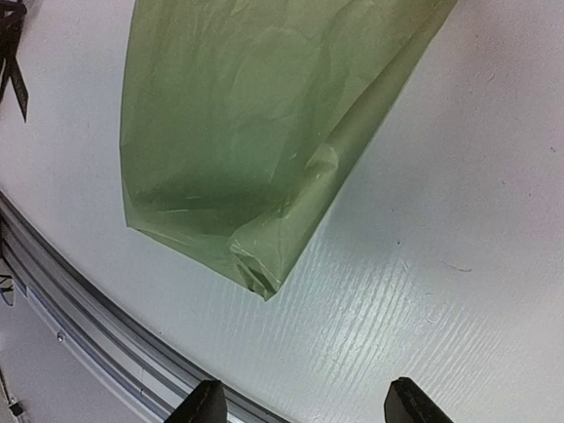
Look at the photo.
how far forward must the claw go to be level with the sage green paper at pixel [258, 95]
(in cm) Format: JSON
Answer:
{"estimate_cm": 12.6}
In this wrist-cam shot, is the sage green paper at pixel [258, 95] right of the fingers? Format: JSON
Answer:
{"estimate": false}
